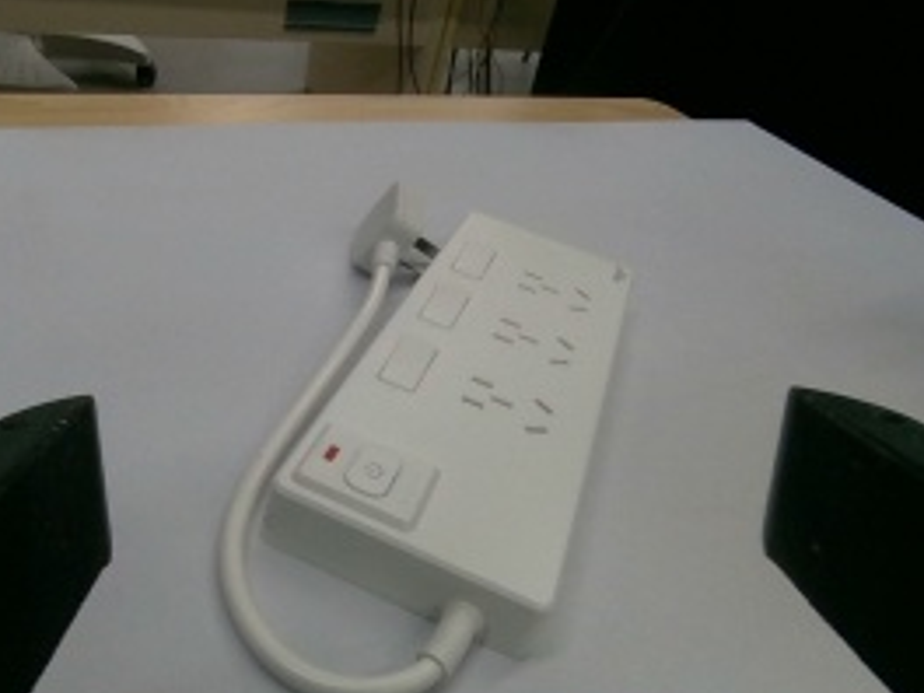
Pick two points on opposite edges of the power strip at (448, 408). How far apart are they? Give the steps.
Actual span ≈ 8.4 cm
Opposite edges: (355, 367), (586, 469)
Span in the image = √((586 - 355)² + (469 - 367)²) = 253 px
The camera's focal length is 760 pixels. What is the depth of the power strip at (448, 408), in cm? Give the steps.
Depth = focal length × actual span / span in the image = 760 × 8.4 / 253 = 25.2 cm
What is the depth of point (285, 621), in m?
0.213
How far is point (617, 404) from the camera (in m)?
0.318
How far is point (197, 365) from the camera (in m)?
0.288
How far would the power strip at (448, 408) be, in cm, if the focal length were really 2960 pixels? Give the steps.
Depth = focal length × actual span / span in the image = 2960 × 8.4 / 253 = 98.3 cm
